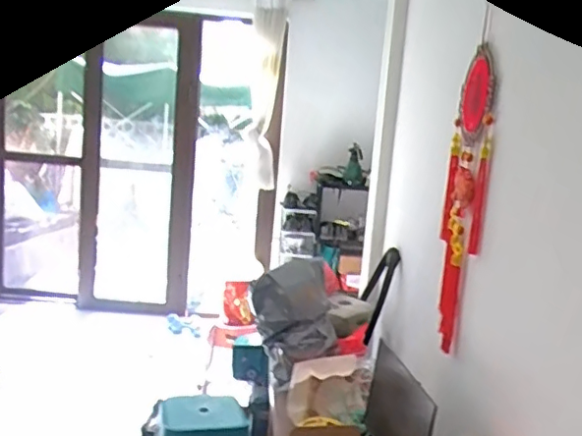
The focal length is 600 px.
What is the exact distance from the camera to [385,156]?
107.93 inches

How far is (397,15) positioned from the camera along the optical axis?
105.57 inches

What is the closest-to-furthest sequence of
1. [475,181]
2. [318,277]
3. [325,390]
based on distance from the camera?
1. [475,181]
2. [325,390]
3. [318,277]

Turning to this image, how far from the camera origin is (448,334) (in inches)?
66.35

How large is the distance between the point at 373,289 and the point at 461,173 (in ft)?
3.89

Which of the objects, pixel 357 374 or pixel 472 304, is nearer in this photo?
pixel 472 304

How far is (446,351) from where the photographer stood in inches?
66.10

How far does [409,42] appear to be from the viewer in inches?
106.07

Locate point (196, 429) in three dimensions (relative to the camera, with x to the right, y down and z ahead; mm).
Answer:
(-301, 673, 1894)

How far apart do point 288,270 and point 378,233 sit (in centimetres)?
75.5

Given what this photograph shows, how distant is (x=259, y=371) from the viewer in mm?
2574

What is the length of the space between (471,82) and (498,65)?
0.400 ft

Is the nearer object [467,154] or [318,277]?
[467,154]

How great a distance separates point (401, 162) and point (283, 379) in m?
1.15

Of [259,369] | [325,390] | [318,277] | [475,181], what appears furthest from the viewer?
[259,369]

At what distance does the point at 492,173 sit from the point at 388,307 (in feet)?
3.40

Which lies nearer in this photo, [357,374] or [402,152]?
[357,374]

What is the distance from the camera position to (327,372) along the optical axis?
1.89 meters

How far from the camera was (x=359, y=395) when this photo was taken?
6.662 feet

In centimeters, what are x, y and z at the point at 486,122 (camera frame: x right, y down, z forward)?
(50.8, -24.9, 155.1)

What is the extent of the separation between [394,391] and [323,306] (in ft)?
1.71

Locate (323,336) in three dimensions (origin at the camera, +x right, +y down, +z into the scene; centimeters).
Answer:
(12.0, 43.3, 217.7)

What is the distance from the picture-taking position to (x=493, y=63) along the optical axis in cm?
153.8
